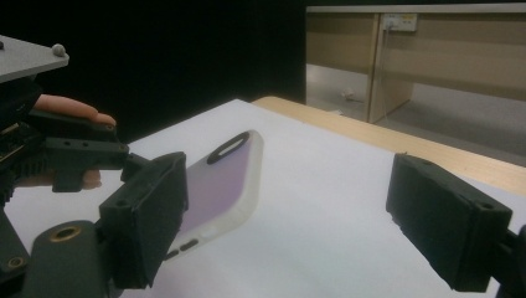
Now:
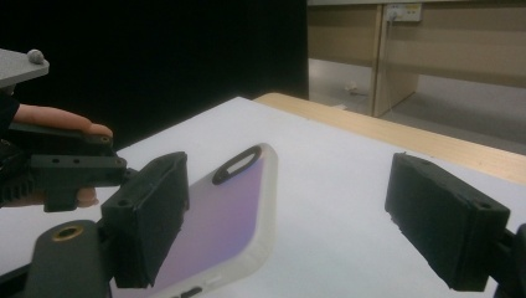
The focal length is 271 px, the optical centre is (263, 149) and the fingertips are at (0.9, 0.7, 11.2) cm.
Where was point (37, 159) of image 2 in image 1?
[51, 141]
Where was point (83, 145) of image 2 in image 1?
[91, 132]
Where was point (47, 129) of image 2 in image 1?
[59, 116]
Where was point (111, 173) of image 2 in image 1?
[114, 157]
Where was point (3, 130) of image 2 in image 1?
[24, 115]
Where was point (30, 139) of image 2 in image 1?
[45, 124]
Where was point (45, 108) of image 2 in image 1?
[58, 97]
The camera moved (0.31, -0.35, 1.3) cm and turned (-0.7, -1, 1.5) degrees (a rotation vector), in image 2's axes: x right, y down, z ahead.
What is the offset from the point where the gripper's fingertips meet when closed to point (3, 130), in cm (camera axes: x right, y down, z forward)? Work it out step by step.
In image 1: (24, 115)
Lens distortion: small
Corrected for the turn = (24, 115) rotated by (0.7, 1, -1.5) degrees = (31, 118)
Parallax in x = 31 − 3 = 28 px
Pixels from centre = 31 − 263 = -232 px
Depth = (focal length × move right − pixels from centre × move ahead) ÷ parallax = (271 × 0.31 − (-232) × 1.3) ÷ 28 = (84.01 − (-301.6)) ÷ 28 = 385.61 ÷ 28 = 13.8 cm
Right of the camera ≈ -13.4 cm
Down from the camera ≈ -0.9 cm
Offset = (right, down, depth) − fingertips = (-13.4, -0.9, 13.8) − (0.9, 0.7, 11.2) = (-14.3, -1.6, 2.6) cm
Is that point where the fingertips would close? no
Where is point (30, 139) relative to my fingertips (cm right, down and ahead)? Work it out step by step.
In image 1: (45, 124)
Lens distortion: small
Corrected for the turn = (45, 124) rotated by (0.7, 1, -1.5) degrees = (52, 127)
Parallax in x = 52 − 30 = 22 px
Pixels from centre = 52 − 263 = -211 px
Depth = (focal length × move right − pixels from centre × move ahead) ÷ parallax = (271 × 0.31 − (-211) × 1.3) ÷ 22 = (84.01 − (-274.3)) ÷ 22 = 358.31 ÷ 22 = 16.3 cm
Right of the camera ≈ -14.2 cm
Down from the camera ≈ -0.6 cm
Offset = (right, down, depth) − fingertips = (-14.2, -0.6, 16.3) − (0.9, 0.7, 11.2) = (-15.1, -1.3, 5.1) cm
Is that point where the fingertips would close? no
